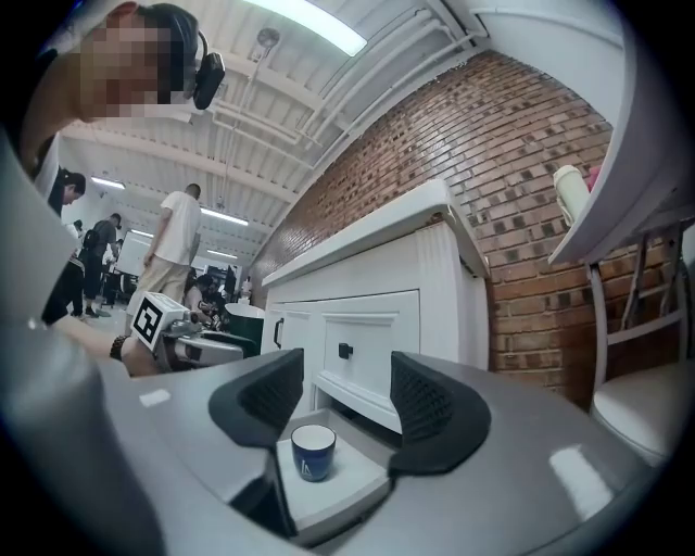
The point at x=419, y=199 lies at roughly 8.3 inches from the camera.
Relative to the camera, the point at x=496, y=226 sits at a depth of 19.6 inches.
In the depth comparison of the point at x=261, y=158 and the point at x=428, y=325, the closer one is the point at x=428, y=325.
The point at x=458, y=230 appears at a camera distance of 9.0 inches.
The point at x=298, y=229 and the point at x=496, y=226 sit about 93.7 inches from each other.
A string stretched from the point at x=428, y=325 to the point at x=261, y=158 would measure 132.1 inches.
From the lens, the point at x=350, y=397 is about 10.6 inches away.
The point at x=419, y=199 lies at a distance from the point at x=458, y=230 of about 3.4 inches.
